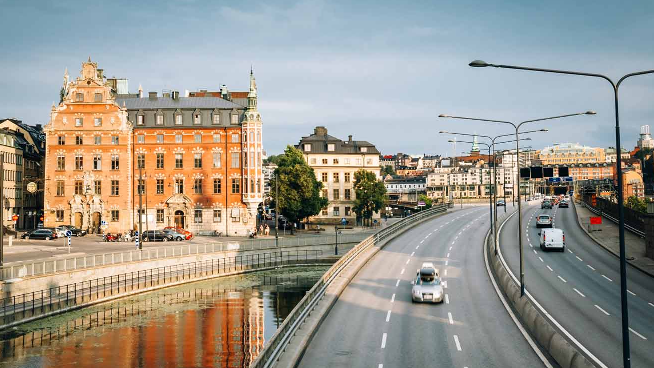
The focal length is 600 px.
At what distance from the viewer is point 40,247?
61467 millimetres

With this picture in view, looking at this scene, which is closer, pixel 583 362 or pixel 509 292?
pixel 583 362

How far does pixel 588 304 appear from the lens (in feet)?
109

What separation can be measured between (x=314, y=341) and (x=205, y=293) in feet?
87.9

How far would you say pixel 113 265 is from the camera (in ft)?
164

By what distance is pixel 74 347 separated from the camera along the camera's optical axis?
106 ft

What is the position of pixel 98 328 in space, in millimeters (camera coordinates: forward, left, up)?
(37289, 14474, -9149)

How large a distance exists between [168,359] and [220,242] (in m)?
38.6

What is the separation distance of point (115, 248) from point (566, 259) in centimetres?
4445

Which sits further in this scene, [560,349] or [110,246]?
[110,246]

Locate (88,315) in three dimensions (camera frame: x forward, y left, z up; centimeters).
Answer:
(4094, 1663, -918)

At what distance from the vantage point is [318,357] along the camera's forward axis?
23.5 metres

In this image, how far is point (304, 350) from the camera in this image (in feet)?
80.2

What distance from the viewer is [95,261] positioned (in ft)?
160

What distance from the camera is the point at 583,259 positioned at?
50806mm

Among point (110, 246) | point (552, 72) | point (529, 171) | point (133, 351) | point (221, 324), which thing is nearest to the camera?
point (552, 72)

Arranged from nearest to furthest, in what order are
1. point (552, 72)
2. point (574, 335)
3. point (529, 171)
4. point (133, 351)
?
point (552, 72) → point (574, 335) → point (133, 351) → point (529, 171)

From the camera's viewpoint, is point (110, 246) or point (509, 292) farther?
point (110, 246)

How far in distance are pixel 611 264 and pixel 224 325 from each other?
1214 inches

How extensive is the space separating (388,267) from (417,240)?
19190 millimetres

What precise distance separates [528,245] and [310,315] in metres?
38.0

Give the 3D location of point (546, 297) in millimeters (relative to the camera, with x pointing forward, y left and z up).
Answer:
(34907, -12672, -6586)

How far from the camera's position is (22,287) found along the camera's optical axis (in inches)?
1591
